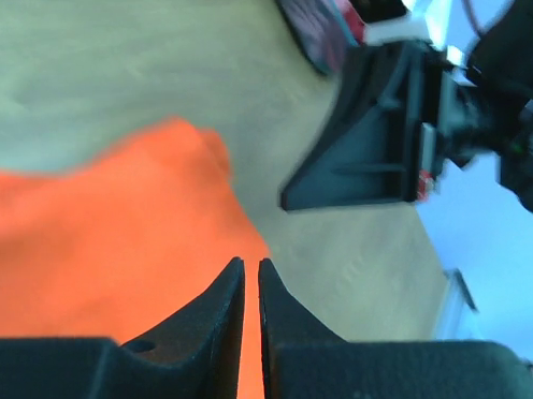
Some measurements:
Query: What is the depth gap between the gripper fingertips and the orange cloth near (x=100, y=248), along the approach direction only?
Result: 6.7 cm
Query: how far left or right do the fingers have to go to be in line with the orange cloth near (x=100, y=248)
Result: left 9.7 cm
